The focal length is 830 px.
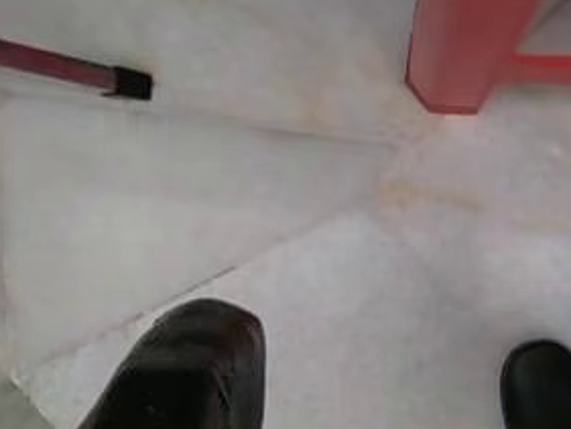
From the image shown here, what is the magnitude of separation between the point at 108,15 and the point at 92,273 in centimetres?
21.2

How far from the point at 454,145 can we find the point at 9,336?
1.316ft

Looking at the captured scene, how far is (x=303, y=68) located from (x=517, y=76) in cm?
19.7

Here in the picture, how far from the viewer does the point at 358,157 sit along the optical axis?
0.663 meters

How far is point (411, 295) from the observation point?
65.0 centimetres

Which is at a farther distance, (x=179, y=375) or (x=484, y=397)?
(x=484, y=397)

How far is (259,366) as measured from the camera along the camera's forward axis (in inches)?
3.95

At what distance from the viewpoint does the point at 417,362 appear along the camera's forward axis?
64.7cm

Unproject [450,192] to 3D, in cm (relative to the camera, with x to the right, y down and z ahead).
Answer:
(13.0, -1.7, 64.7)

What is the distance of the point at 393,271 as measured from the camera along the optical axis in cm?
65.4

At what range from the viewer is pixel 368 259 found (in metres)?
0.658

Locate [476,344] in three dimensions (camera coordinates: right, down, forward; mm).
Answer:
(151, 103, 638)

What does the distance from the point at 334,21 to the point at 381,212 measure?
0.156 metres

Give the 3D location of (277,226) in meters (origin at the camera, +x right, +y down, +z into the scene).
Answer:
(-0.005, 0.011, 0.674)

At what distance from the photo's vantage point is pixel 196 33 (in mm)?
694

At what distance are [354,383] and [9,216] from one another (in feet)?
1.047

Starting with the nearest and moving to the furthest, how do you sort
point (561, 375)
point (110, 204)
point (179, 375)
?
point (179, 375) < point (561, 375) < point (110, 204)

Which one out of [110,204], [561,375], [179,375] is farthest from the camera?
[110,204]

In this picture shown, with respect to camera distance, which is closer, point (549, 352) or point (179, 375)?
point (179, 375)

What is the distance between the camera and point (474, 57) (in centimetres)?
50.6

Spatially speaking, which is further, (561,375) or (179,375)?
(561,375)

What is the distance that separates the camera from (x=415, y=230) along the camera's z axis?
2.138ft

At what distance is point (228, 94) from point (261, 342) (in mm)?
597
